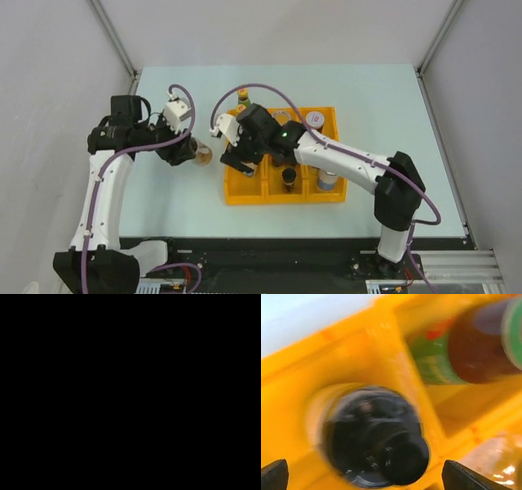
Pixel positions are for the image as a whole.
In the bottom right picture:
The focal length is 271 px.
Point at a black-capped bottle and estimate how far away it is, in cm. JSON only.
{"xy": [374, 436], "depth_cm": 12.2}
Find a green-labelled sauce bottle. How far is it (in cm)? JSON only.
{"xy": [515, 336], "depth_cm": 13.6}
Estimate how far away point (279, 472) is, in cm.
13.6
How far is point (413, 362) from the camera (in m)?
0.227
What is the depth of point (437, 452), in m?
0.197
